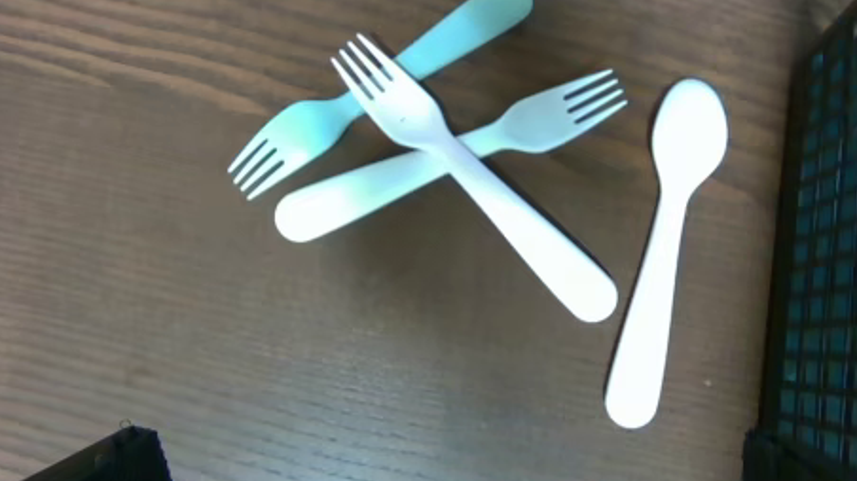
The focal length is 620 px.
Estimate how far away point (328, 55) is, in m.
0.282
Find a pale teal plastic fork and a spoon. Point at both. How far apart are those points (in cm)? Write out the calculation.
Pale teal plastic fork: at (306, 127), depth ≈ 26.7 cm
Spoon: at (691, 122), depth ≈ 28.0 cm
Offset across the image ≈ 17.3 cm
Depth offset = 28.0 - 26.7 = 1.3 cm
Straight-line distance = sqrt(offset across the image^2 + depth offset^2) = sqrt(17.3^2 + 1.3^2) = 17.3 cm
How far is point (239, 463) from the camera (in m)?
0.253
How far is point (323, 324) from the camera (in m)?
0.263
